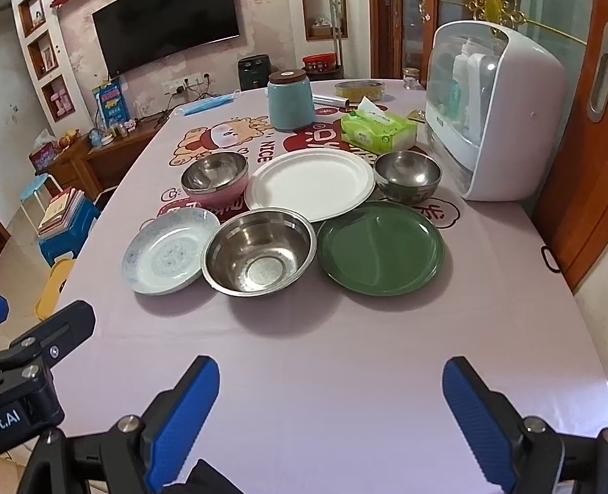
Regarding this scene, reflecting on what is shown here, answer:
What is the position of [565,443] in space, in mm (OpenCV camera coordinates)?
(71, 53, 49)

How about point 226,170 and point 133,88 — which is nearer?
point 226,170

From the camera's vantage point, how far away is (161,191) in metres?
0.621

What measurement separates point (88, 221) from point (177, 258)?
115.0cm

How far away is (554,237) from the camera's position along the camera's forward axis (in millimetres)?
388

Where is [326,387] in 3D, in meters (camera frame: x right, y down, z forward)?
(0.023, 0.148, 0.305)

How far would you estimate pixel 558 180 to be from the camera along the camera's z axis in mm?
373

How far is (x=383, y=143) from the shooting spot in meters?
0.562

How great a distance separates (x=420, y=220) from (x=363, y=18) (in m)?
1.917

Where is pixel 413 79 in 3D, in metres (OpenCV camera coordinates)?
(0.341, -0.557, 0.867)

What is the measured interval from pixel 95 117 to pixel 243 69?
1.396 metres

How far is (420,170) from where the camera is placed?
48.3 centimetres

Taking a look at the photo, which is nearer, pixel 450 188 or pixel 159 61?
pixel 450 188

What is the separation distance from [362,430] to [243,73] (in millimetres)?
2135

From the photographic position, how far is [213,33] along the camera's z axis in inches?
69.24

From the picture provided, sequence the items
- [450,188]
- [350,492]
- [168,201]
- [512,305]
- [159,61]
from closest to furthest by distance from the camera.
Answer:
[350,492] → [512,305] → [450,188] → [168,201] → [159,61]

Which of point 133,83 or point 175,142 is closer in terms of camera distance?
point 175,142

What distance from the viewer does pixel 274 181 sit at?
573 millimetres

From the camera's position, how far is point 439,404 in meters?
0.272

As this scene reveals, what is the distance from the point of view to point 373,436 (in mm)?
262

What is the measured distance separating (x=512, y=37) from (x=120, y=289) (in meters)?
0.703

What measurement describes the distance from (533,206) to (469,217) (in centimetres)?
16.1

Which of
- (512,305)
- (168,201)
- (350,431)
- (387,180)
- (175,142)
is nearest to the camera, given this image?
(350,431)
